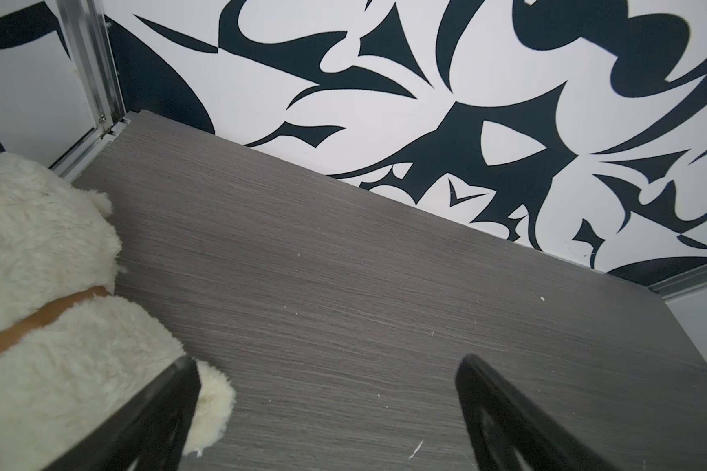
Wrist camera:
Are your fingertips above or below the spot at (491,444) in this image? Above
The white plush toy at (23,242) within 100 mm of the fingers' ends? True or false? False
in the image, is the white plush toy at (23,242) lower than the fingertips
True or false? False
